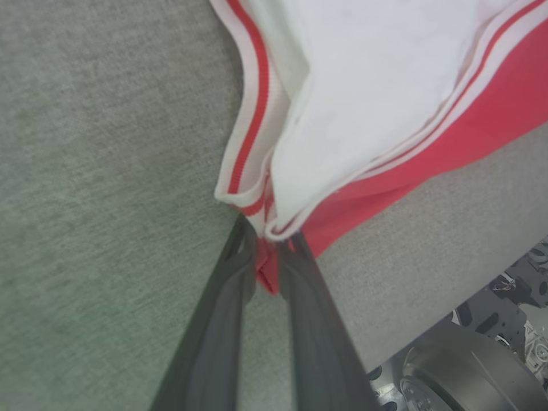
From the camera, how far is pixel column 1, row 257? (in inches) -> 3.3 in.
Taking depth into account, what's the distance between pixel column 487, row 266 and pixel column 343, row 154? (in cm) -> 12.3 cm.
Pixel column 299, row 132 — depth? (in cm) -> 9.4 cm.
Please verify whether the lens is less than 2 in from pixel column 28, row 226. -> No.
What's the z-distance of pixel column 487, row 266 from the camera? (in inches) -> 6.1 in.
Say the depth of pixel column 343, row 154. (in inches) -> 3.9 in.
